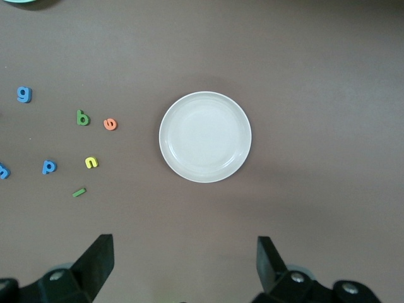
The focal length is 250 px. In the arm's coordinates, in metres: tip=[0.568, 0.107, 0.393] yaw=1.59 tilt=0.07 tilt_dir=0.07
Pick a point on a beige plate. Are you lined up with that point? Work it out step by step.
Beige plate: pixel (205, 136)
Where the gripper would land: (196, 146)
Offset right in the image ≈ 0.020 m
Offset up in the image ≈ 0.023 m
Image right, in the arm's axes = (cos(yaw), sin(yaw)) = (cos(1.59), sin(1.59)) = (-0.019, 1.000)
Image up, in the arm's axes = (-sin(yaw), cos(yaw)) = (-1.000, -0.019)
Move = offset right × image right + offset up × image up = 0.020 × (-0.019, 1.000) + 0.023 × (-1.000, -0.019) = (-0.023, 0.020) m
Goal = tip + move = (0.568, 0.107) + (-0.023, 0.020) = (0.545, 0.127) m
Distance to move = √((-0.023)² + 0.020²) = 0.030 m
Lined up (within 0.02 m)? 0.030 ≥ 0.02, so no
